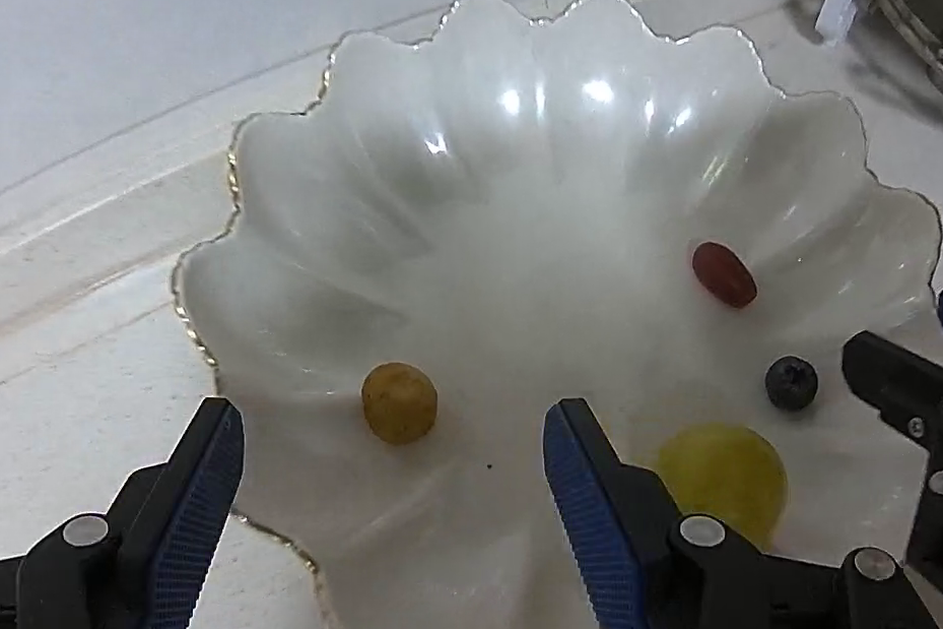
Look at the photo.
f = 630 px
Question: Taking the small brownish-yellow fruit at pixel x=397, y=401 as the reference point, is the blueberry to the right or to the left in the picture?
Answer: right

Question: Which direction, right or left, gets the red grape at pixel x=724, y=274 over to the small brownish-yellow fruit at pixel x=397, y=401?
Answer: left

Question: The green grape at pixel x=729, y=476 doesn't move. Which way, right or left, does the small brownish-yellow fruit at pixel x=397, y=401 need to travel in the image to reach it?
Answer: right

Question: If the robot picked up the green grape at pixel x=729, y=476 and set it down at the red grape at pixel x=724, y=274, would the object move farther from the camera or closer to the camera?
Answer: farther

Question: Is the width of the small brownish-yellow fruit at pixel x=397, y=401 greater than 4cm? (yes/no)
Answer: No.

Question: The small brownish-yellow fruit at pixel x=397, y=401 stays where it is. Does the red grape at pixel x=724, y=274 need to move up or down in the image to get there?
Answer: down

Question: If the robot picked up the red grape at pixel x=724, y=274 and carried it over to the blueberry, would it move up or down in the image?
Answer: down

